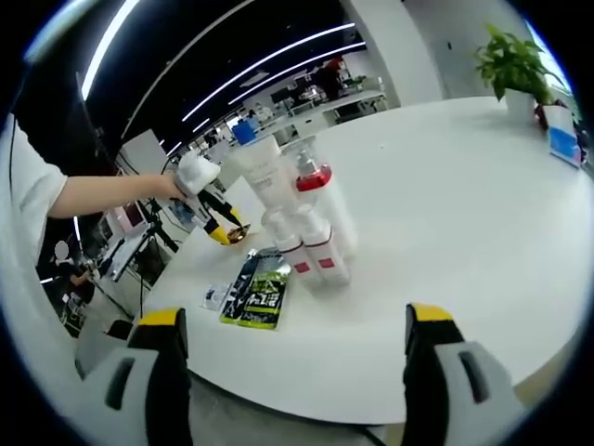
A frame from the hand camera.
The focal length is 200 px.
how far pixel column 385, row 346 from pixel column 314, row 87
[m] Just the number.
4.856

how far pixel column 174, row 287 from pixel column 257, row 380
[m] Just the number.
0.374

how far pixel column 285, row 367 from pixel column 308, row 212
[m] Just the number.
0.172

